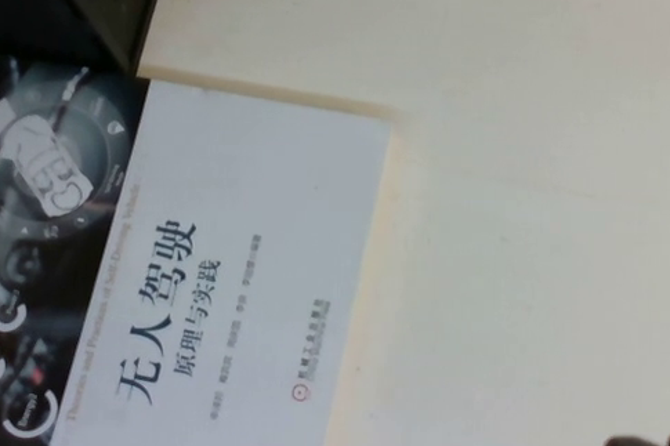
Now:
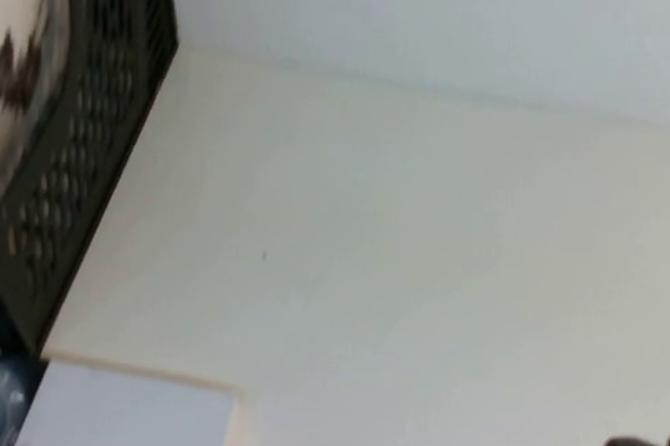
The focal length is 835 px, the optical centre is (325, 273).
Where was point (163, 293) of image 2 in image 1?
out of view
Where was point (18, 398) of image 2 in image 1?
[118, 130]
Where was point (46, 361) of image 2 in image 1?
[145, 80]
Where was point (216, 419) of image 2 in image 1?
[365, 151]
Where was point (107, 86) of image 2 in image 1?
out of view
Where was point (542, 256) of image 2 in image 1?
out of view
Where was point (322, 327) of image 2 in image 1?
[498, 22]
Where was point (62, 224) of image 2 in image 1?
out of view
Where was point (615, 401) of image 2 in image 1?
out of view
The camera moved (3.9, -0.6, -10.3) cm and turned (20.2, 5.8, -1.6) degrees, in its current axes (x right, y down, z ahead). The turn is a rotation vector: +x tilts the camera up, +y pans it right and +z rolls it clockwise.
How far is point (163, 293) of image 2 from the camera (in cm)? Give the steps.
Match in image 1: out of view, so can't triangulate
Estimated depth ≈ 49.4 cm
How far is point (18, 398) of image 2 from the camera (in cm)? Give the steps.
Match in image 1: (118, 130)
Lens distortion: small
Without the rotation = (118, 130) rotated by (-20.2, -5.8, 1.6) degrees = (25, 421)
Disparity in y = 421 − 398 = 23 px
Pixels from centre = 421 − 273 = 148 px
Depth = (focal length × move down − pixels from centre × move ahead) / disparity = (835 × (-0.6) − 148 × (-10.3)) / 23 = (-501 − (-1524.4)) / 23 = 1023.4 / 23 = 44.5 cm
